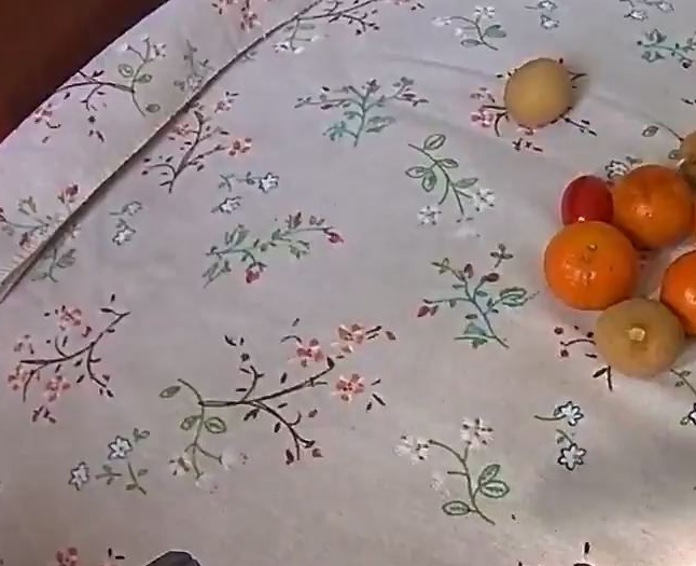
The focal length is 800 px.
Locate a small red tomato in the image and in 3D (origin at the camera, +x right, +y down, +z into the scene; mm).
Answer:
(585,199), at (87, -32, 288)

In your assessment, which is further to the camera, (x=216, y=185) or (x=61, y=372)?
(x=216, y=185)

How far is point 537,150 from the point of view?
0.33 metres

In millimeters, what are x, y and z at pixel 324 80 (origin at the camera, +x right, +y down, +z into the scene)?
(-12, -95, 370)

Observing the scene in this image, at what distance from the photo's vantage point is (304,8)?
40.7 centimetres

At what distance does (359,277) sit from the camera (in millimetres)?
302

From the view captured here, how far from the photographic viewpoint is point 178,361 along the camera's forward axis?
29.2 centimetres

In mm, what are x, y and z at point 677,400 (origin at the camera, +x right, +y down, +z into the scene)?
(110, 39, 253)

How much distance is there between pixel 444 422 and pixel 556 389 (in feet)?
0.13

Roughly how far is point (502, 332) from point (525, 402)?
0.03 m

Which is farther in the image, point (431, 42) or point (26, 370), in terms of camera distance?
point (431, 42)

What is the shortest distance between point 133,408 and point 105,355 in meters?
0.03

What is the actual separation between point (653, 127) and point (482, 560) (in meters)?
0.20

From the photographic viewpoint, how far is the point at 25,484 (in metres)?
0.28

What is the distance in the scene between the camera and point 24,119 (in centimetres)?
35.2

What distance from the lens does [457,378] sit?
0.27m

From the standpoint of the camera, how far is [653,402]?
0.25 meters

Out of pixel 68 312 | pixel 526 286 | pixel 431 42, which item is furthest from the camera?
pixel 431 42
